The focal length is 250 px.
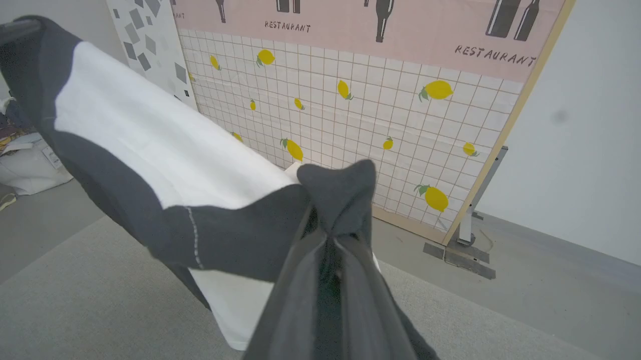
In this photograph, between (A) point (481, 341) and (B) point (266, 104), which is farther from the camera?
(B) point (266, 104)

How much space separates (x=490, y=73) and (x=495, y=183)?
0.47 meters

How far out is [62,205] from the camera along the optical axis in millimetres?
1103

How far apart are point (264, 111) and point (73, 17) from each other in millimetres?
1079

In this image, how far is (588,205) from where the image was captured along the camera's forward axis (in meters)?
0.78

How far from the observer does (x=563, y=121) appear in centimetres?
70.5

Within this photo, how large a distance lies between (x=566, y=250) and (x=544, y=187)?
287mm

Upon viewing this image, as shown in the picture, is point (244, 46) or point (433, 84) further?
point (244, 46)

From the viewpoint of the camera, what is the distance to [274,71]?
0.90 m

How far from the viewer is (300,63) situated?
832 millimetres

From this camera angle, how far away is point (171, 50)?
111.3 cm

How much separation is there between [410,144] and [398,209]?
0.933ft

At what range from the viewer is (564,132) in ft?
2.35

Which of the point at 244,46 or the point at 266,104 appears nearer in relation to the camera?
the point at 244,46

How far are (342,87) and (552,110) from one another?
62.8 cm

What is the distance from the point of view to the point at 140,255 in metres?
0.46

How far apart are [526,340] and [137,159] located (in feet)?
1.82

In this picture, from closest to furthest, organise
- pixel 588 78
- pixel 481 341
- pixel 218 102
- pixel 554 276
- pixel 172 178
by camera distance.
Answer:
pixel 172 178 → pixel 481 341 → pixel 588 78 → pixel 554 276 → pixel 218 102

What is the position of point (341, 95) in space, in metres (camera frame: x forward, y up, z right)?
(0.821, 0.278, 0.071)

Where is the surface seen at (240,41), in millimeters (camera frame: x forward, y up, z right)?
(907, 509, -295)

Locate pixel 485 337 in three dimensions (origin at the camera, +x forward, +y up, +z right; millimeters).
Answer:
(369, -244, 253)

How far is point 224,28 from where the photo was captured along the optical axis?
2.972 feet

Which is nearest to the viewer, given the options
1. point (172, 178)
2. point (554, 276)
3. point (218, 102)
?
point (172, 178)
